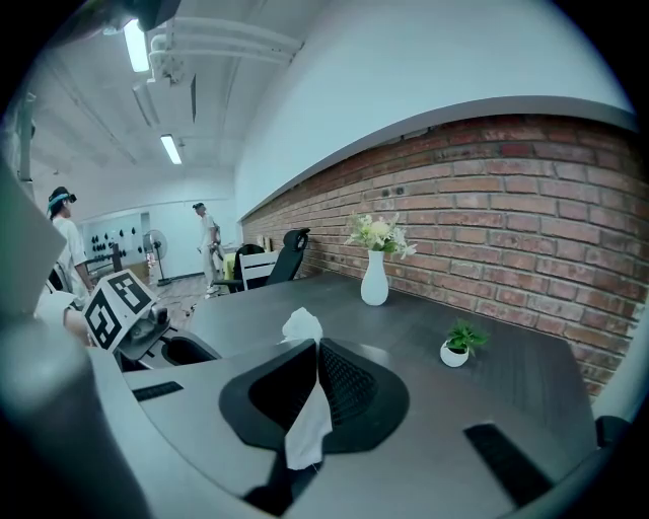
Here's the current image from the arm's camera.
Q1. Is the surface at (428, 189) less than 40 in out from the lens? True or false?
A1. True

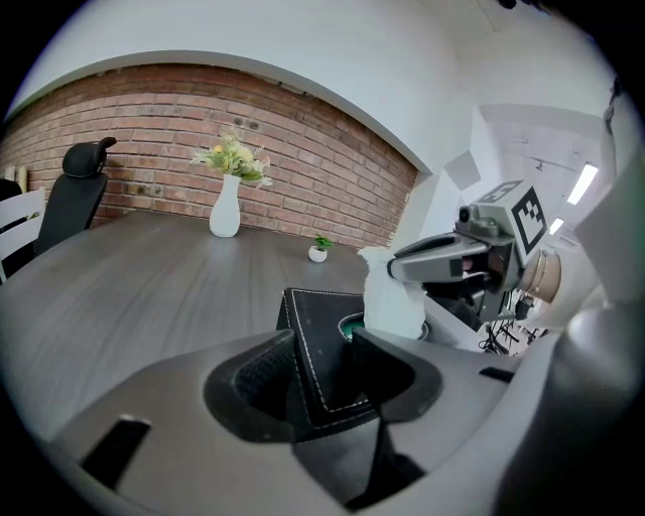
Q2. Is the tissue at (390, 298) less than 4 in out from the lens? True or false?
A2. False

